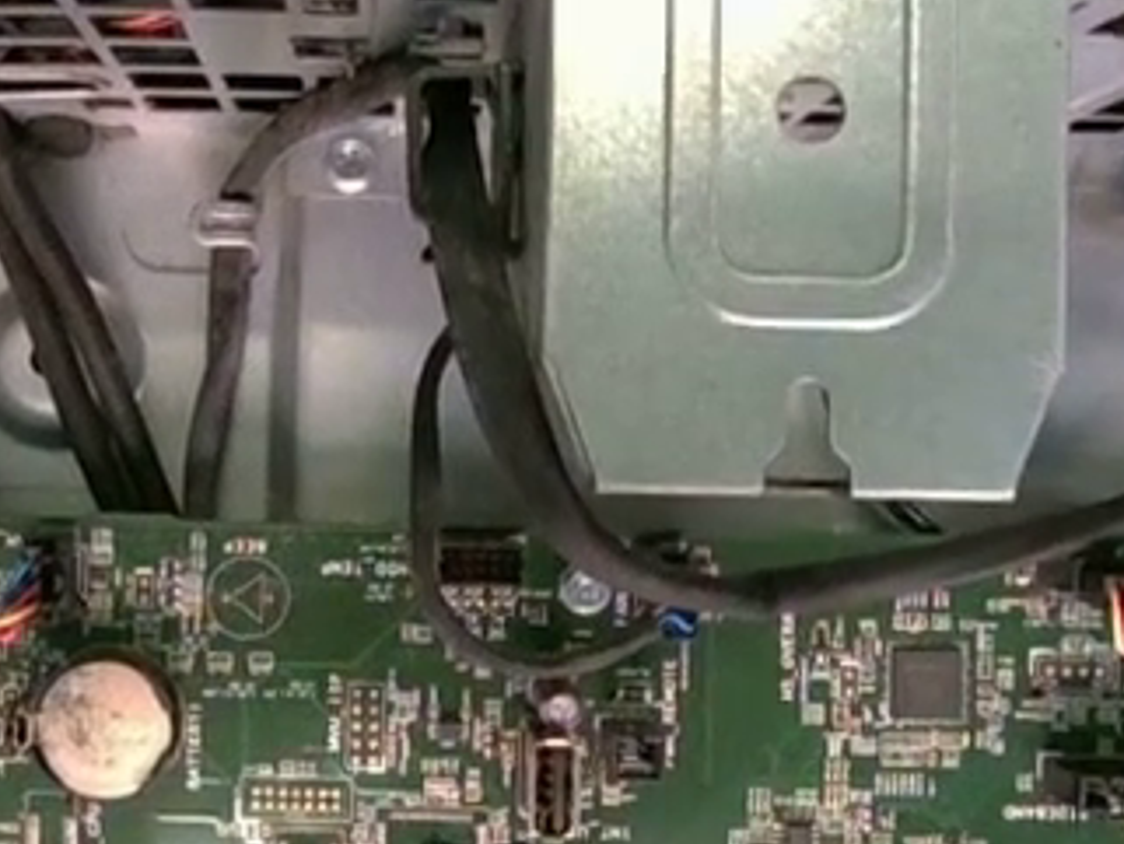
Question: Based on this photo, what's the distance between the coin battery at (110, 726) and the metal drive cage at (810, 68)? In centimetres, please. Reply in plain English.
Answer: Taking depth into account, the coin battery and the metal drive cage are 13.5 cm apart.

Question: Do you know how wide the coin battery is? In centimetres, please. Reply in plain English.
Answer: The breadth of the coin battery is about 2.0 cm.

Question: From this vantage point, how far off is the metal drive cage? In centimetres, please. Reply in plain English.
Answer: The image puts the metal drive cage at a depth of 12.9 cm.

